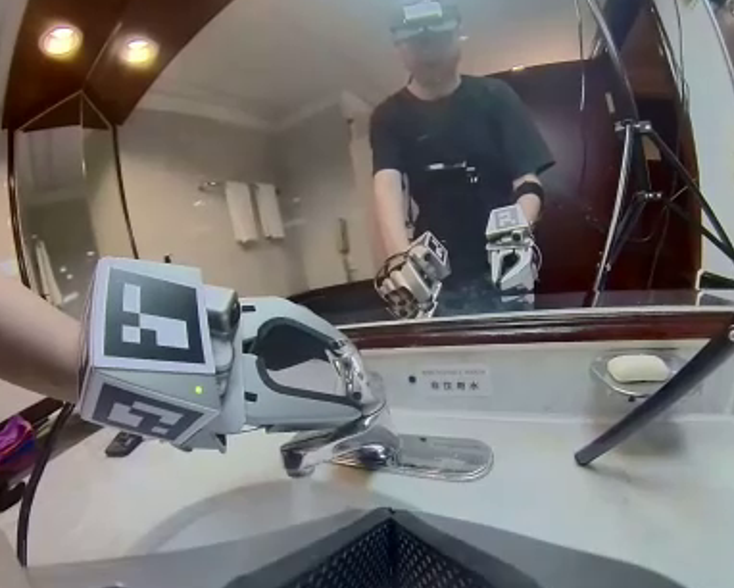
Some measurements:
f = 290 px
(1) Could you figure out which of the surface at (x=358, y=583) and the surface at (x=548, y=479) is farther away? Use a full sentence.
Solution: Of the surface at (x=358, y=583) and the surface at (x=548, y=479), the more remote from the camera is the surface at (x=548, y=479).
(2) Could you figure out which of the surface at (x=310, y=352) and the surface at (x=281, y=277) is farther away? Use a full sentence.
Solution: Of the surface at (x=310, y=352) and the surface at (x=281, y=277), the more remote from the camera is the surface at (x=281, y=277).
(3) Could you figure out which of the surface at (x=131, y=281) and the surface at (x=256, y=314) is farther away? Use a full sentence.
Solution: Of the surface at (x=131, y=281) and the surface at (x=256, y=314), the more remote from the camera is the surface at (x=256, y=314).
(4) What's the distance to the surface at (x=558, y=489) from the camera position? Round it. Use a full sentence.
Solution: The camera sees the surface at (x=558, y=489) at a depth of 0.19 meters.
(5) Any idea how far the surface at (x=548, y=479) is from the surface at (x=358, y=583)? Round it. Use a full sentence.
Solution: The straight-line distance between the surface at (x=548, y=479) and the surface at (x=358, y=583) is 0.24 meters.
